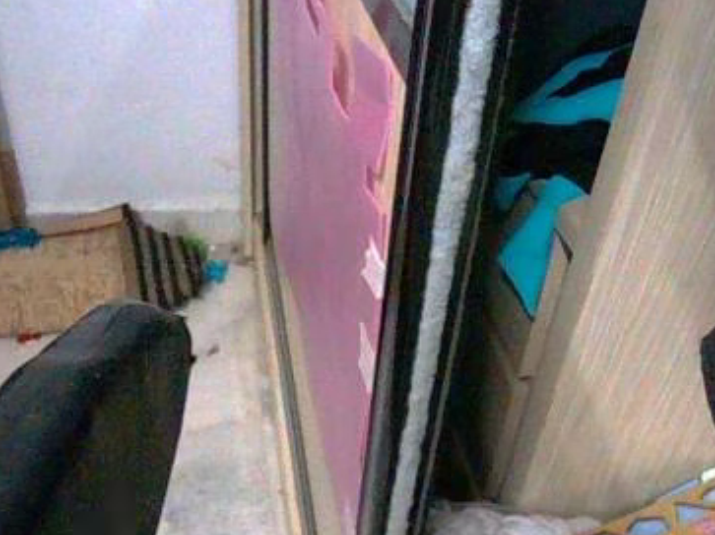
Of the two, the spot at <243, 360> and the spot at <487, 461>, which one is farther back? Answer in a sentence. When the spot at <243, 360> and the spot at <487, 461> are compared by camera distance, the farther is the spot at <243, 360>.
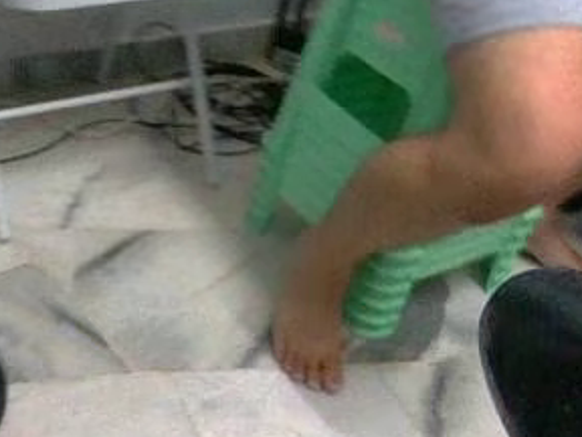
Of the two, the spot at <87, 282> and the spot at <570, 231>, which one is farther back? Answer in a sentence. When the spot at <87, 282> and the spot at <570, 231> are compared by camera distance, the farther is the spot at <570, 231>.
